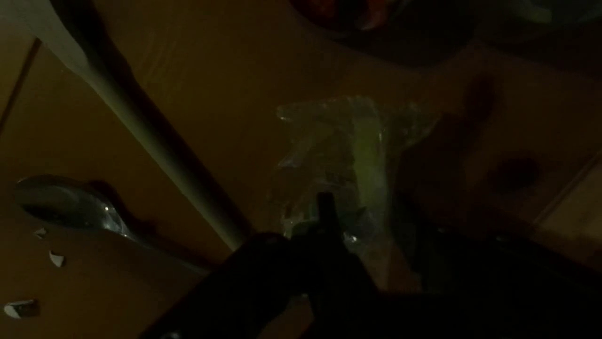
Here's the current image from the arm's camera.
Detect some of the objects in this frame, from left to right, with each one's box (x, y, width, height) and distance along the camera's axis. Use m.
- eggshell fragment: [4, 299, 34, 20]; 0.242 m
- metal spoon: [14, 175, 196, 100]; 0.200 m
- eggshell fragment: [49, 251, 15, 16]; 0.231 m

